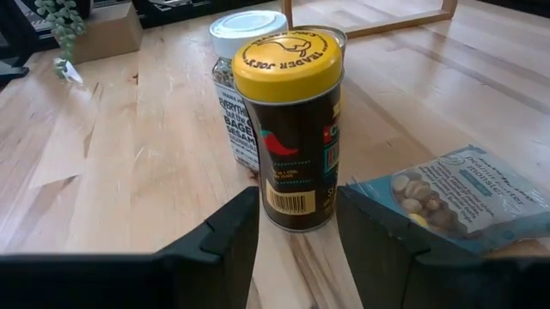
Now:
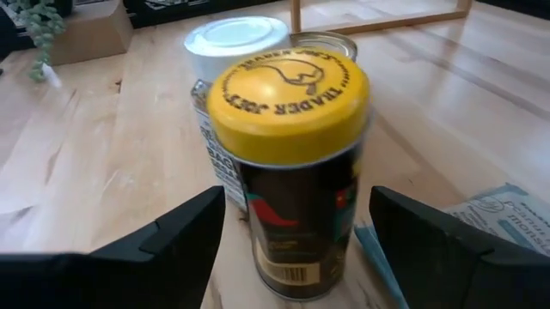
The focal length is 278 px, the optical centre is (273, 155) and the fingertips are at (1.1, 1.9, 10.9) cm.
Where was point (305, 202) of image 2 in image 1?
[302, 133]
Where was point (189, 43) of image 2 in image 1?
[213, 30]
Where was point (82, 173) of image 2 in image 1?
[114, 149]
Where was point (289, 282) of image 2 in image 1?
[292, 212]
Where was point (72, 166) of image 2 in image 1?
[105, 144]
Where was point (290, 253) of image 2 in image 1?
[293, 181]
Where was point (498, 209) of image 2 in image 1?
[459, 162]
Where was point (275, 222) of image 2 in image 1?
[281, 152]
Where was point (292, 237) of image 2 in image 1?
[293, 165]
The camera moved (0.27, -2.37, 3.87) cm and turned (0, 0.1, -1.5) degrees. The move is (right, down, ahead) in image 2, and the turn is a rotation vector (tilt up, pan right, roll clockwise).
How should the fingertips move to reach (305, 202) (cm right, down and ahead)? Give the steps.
Same point in image 1: (302, 133)
Lens distortion: small
Without the rotation = (302, 133) rotated by (0, -0.1, 1.5) degrees = (302, 134)
Disparity in y = 134 - 202 = -68 px
Pixels from centre = 134 - 155 = -21 px
Depth = (focal length · move down - pixels from centre · move ahead) / disparity = (278 · (-2.37) - (-21) · 3.87) / (-68) = (-658.86 - (-81.27)) / (-68) = -577.59 / (-68) = 8.5 cm
Right of the camera = (x - centre x) · depth / focal length = (305 - 273) · 8.5 / 278 = 1.0 cm
Down from the camera = (y - centre y) · depth / focal length = (202 - 155) · 8.5 / 278 = 1.4 cm
Offset = (right, down, depth) - fingertips = (1.0, 1.4, 8.5) - (1.1, 1.9, 10.9) = (-0.1, -0.5, -2.4) cm
Between the fingers? maybe
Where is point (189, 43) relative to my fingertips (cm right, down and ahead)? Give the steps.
Same point in image 1: (213, 30)
Lens distortion: small
Without the rotation = (213, 30) rotated by (0, -0.1, 1.5) degrees = (216, 28)
Disparity in x = 216 - 189 = 27 px
Pixels from centre = 216 - 273 = -57 px
Depth = (focal length · move right - pixels from centre · move ahead) / disparity = (278 · 0.27 - (-57) · 3.87) / 27 = (75.06 - (-220.59)) / 27 = 295.65 / 27 = 10.9 cm
Right of the camera = (x - centre x) · depth / focal length = (189 - 273) · 10.9 / 278 = -3.3 cm
Down from the camera = (y - centre y) · depth / focal length = (43 - 155) · 10.9 / 278 = -4.4 cm
Offset = (right, down, depth) - fingertips = (-3.3, -4.4, 10.9) - (1.1, 1.9, 10.9) = (-4.4, -6.3, 0.0) cm
Between the fingers? no
